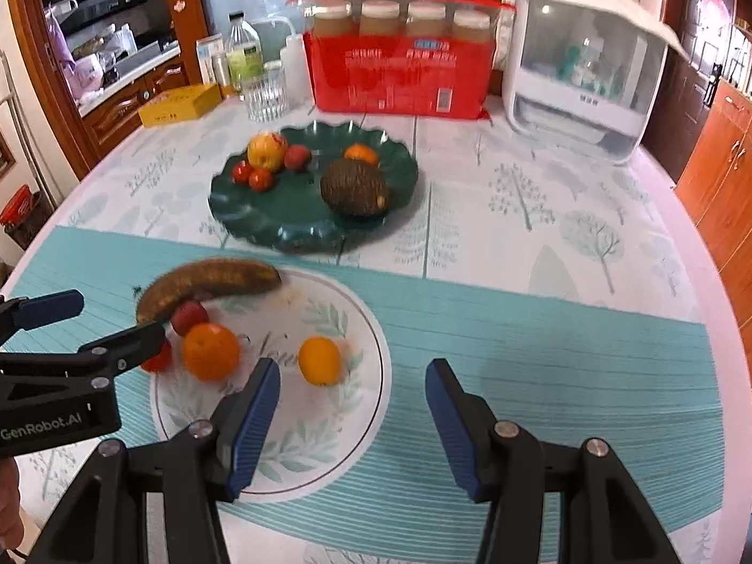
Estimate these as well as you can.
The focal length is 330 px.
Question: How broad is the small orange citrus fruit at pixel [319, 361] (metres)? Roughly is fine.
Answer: 0.03 metres.

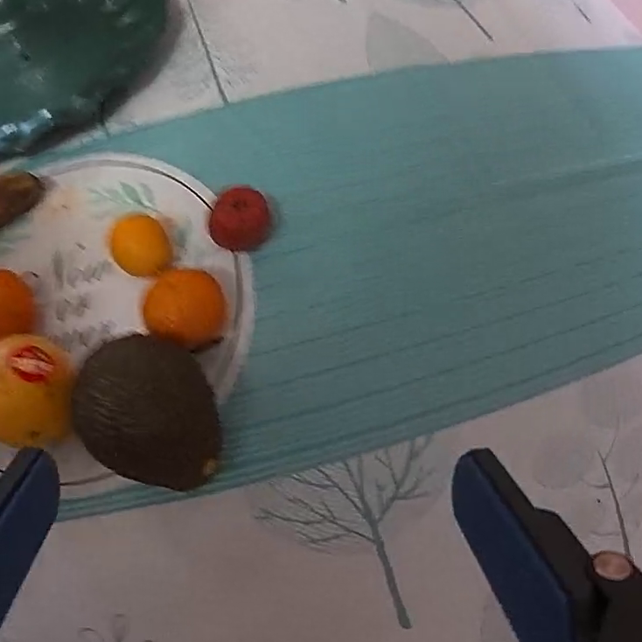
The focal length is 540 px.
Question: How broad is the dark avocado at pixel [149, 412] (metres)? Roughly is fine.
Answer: 0.06 metres.

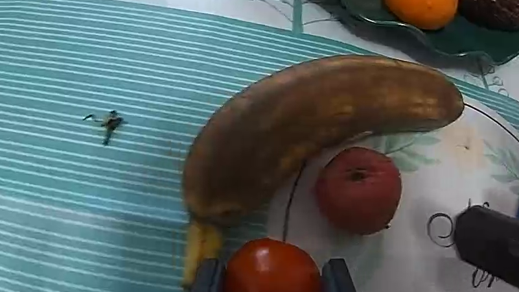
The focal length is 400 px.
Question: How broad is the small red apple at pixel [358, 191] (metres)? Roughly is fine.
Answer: 0.03 metres.

